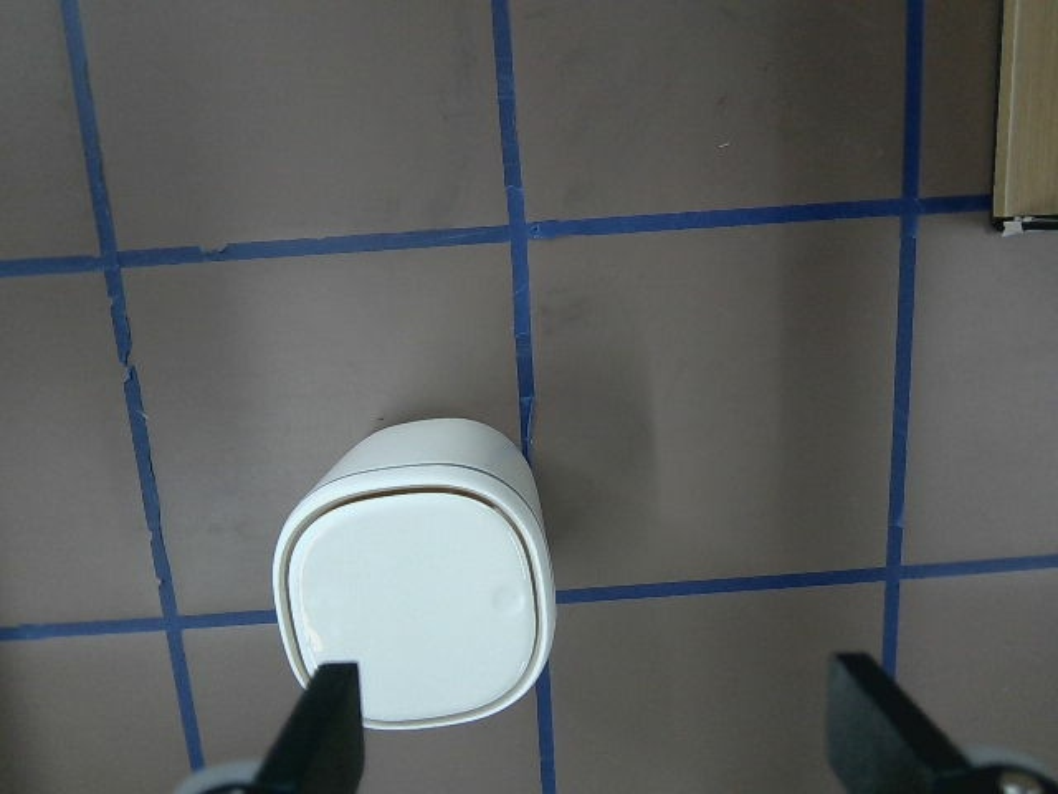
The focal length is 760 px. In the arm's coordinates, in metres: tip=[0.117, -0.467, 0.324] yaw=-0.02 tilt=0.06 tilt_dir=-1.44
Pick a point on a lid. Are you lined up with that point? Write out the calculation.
Lid: at (409, 583)
Where the gripper would land: (548, 412)
Gap right in the picture ~ -0.068 m
Gap up in the picture ~ -0.053 m
Picture right, in the arm's axes = (cos(yaw), sin(yaw)) = (cos(-0.02), sin(-0.02)) = (1.000, -0.020)
Picture up, in the arm's axes = (-sin(yaw), cos(yaw)) = (0.020, 1.000)
Move = gap right * picture right + gap up * picture up = -0.068 * (1.000, -0.020) + (-0.053) * (0.020, 1.000) = (-0.069, -0.052) m
Target = tip + move = (0.117, -0.467) + (-0.069, -0.052) = (0.048, -0.519) m
Length of the move = sqrt((-0.069)**2 + (-0.052)**2) = 0.086 m
Lined up (within 0.02 m)? 0.086 >= 0.02, so no
